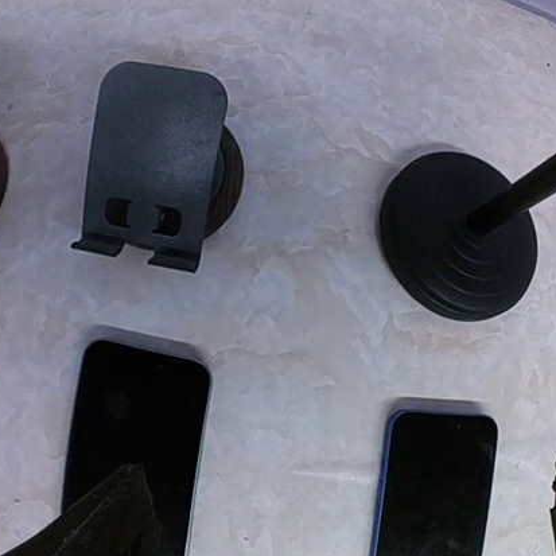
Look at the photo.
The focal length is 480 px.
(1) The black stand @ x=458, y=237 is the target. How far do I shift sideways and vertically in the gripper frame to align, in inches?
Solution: 2.7 right, 1.1 down
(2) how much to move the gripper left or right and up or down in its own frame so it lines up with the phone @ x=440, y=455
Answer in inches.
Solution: 2.1 right, 5.1 down
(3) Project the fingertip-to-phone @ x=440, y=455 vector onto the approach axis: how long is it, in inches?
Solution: 4.6
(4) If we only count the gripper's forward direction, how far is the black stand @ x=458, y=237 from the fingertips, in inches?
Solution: 8.0
